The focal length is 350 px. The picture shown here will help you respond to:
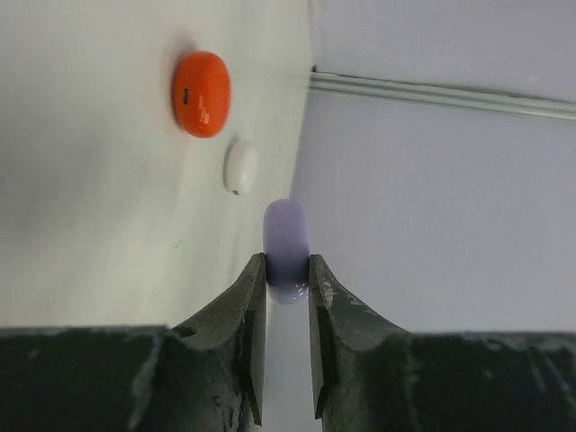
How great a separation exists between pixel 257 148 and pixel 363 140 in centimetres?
44.2

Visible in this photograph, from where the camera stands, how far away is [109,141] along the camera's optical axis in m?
0.14

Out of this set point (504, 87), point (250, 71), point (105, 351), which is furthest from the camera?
point (504, 87)

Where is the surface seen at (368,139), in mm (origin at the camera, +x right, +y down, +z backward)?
(167, -169, -779)

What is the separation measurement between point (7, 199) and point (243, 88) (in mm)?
233

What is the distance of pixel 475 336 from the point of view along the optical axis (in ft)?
0.11

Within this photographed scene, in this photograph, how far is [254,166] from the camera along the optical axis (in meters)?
0.32

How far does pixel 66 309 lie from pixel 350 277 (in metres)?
0.67

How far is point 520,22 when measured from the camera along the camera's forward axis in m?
0.52

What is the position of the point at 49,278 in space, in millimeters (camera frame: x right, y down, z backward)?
(-87, 23, -124)

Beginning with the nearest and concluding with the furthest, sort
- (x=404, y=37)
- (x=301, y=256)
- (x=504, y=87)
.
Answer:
(x=301, y=256) → (x=404, y=37) → (x=504, y=87)

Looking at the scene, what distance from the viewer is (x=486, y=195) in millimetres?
744

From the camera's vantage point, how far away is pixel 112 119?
5.64 inches

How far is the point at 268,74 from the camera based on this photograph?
38.5 centimetres

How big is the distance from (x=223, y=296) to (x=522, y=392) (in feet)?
0.26

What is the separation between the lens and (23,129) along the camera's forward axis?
0.343 ft

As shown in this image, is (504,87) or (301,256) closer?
(301,256)

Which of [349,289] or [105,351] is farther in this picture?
[349,289]

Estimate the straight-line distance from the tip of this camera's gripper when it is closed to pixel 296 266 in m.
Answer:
0.007

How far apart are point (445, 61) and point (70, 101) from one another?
0.70 m

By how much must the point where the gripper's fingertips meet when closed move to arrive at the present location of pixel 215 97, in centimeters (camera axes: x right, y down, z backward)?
(-4.1, -8.5, -4.8)

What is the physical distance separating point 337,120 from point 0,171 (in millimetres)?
742

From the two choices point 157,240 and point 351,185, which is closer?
point 157,240

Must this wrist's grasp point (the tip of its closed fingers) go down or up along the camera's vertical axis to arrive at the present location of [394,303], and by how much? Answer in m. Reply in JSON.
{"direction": "down", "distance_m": 0.171}

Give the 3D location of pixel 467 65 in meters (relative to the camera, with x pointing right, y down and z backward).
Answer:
(0.330, -0.284, -0.659)

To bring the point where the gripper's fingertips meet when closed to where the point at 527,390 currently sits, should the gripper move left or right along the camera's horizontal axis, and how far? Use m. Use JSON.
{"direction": "right", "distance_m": 0.023}

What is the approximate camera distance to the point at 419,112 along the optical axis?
0.77 m
